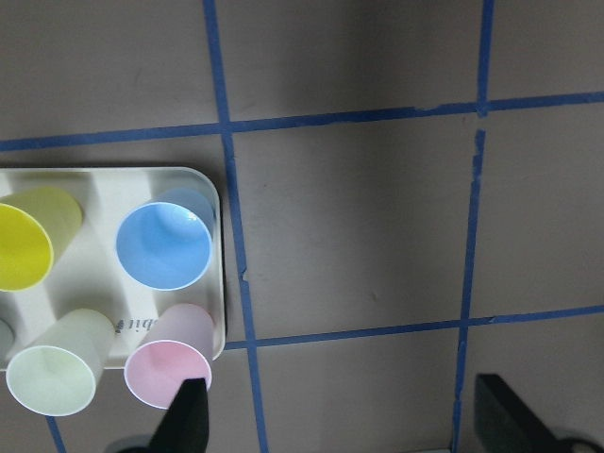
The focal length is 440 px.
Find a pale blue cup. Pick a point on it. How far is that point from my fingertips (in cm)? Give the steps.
Where the fingertips would meet: at (338, 385), depth ~ 16.0 cm
Pale blue cup: at (164, 236), depth ~ 41.7 cm
Forward = object depth - fingertip depth = 41.7 - 16.0 = 25.7 cm
Right of the fingertips ~ -14.6 cm
Down from the fingertips ~ -5.0 cm
Distance = sqrt(forward**2 + right**2 + down**2) = sqrt(25.7**2 + (-14.6)**2 + (-5.0)**2) = 30.0 cm
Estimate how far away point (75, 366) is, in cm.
40.4
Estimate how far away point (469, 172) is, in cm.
43.4
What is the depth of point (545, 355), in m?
0.523
